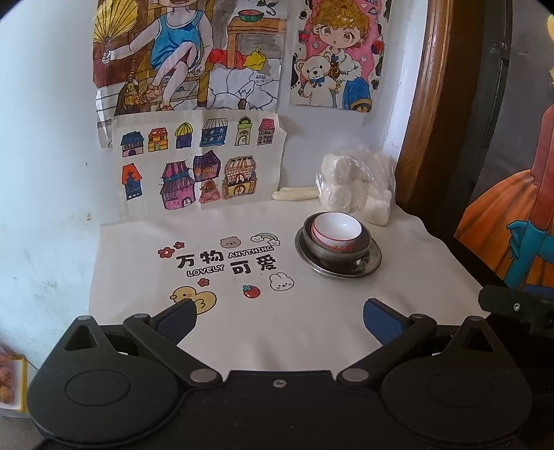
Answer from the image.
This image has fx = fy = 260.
whats closer to the camera pixel (x=141, y=97) or pixel (x=391, y=150)
Pixel (x=141, y=97)
Please report the distance between the lens and pixel (x=326, y=328).
36.4 centimeters
Is the distance from the camera to pixel (x=403, y=233) greater than the distance to pixel (x=123, y=263)?
Yes
What is the depth value of pixel (x=130, y=134)?
41.0 centimeters
Distance of pixel (x=364, y=300) from camera < 22 centimeters?
No
Judging from the image, how far is pixel (x=141, y=97) from pixel (x=123, y=263)?
31.1 centimeters
Could you work out the distance between pixel (x=364, y=300) and pixel (x=403, y=233)?
26.1 centimeters
